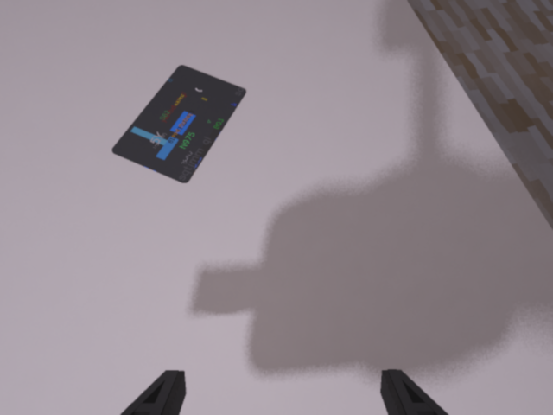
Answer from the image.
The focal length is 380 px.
Query: Measure the spot at pixel 289,294 to the card @ 180,124, straight line. (Unit: mm)
Result: 132 mm.
Query: The spot at pixel 458,183 to the spot at pixel 524,169, how far in mm?
Result: 1256 mm.
Query: What's the as-the-crow-flies distance from the spot at pixel 233,11 to the spot at pixel 105,127 in mm?
Result: 144 mm.
